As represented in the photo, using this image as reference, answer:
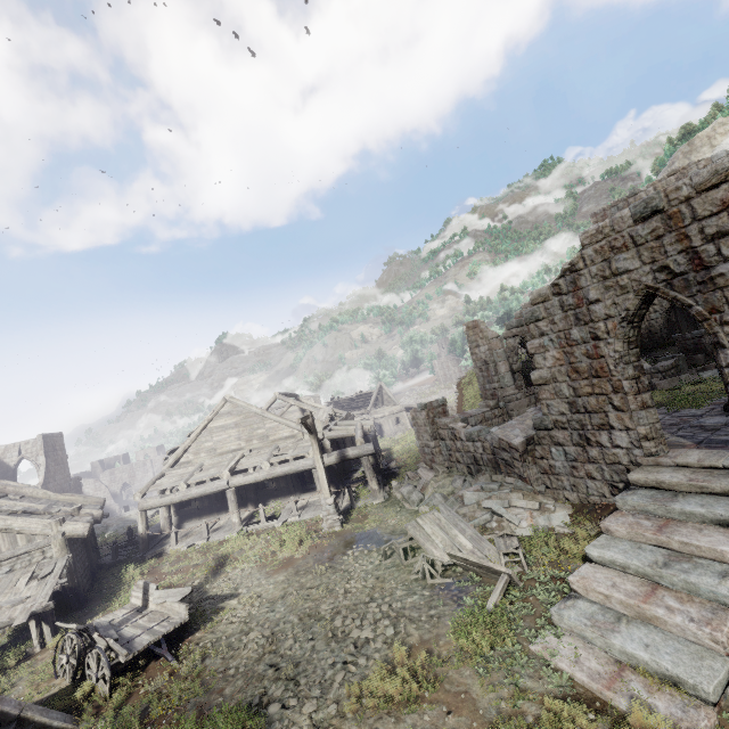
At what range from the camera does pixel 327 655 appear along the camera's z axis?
7625 mm

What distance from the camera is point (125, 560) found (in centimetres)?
1684

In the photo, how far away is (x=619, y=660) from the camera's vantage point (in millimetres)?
5875

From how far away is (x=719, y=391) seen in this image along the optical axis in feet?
43.8

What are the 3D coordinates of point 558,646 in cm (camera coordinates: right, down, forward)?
(340, 494, 639)

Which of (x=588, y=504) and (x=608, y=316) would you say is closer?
(x=608, y=316)

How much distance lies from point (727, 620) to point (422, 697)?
4.85 m

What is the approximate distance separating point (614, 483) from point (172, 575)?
51.1 ft

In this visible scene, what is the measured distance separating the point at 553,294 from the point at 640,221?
8.54 feet

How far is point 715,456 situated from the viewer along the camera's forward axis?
805cm

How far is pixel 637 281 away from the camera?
8.49 meters

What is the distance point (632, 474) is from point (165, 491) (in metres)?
18.5

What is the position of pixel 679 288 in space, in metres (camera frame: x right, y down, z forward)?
(6.77, -1.63, 7.84)

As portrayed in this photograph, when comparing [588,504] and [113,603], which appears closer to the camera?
[588,504]

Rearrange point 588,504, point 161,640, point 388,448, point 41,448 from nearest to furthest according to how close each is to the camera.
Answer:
point 161,640, point 588,504, point 388,448, point 41,448

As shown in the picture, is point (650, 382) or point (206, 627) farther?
point (650, 382)

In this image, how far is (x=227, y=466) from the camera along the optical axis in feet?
59.2

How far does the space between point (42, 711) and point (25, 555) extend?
27.5ft

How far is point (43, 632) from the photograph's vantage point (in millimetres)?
11102

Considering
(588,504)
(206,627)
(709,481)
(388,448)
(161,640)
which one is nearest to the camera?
(709,481)

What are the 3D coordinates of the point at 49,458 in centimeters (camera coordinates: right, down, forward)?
(-2649, 790, 3066)

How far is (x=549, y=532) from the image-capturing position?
9656 mm

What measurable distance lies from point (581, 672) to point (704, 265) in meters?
7.90
